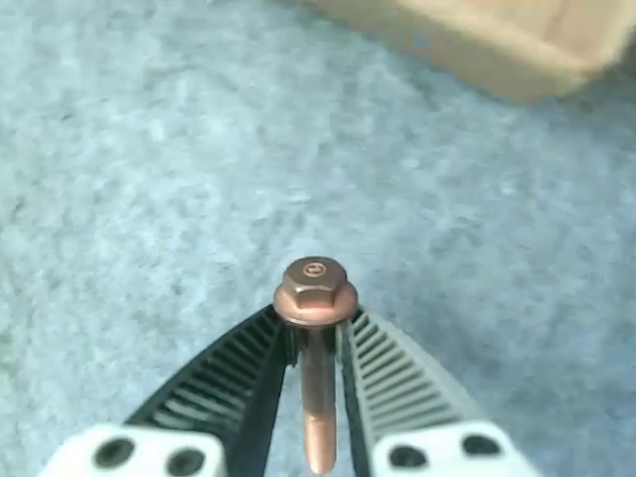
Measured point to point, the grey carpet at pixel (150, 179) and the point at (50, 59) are 2.1 in apart.
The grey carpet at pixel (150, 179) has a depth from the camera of 6.2 in.
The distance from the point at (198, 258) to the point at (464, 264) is 3.6 in.
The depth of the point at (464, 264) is 5.6 in.
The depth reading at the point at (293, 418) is 6.5 in.
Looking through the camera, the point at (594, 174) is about 5.1 in away.
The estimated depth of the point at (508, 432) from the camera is 5.9 in.
